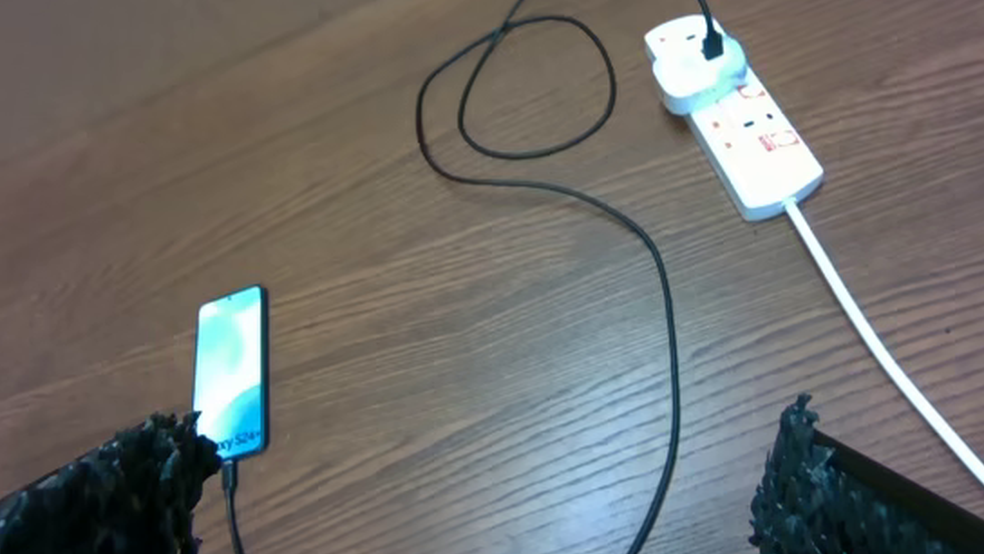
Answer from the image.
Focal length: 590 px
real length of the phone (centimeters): 15
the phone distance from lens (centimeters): 56
